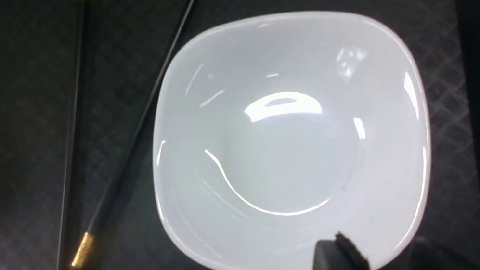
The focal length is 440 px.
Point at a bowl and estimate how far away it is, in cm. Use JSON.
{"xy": [292, 145], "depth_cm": 22.9}
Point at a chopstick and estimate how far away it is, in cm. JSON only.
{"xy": [82, 14], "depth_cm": 28.1}
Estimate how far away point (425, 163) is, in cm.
18.9
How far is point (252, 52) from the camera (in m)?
0.228
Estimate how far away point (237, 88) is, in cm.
23.5
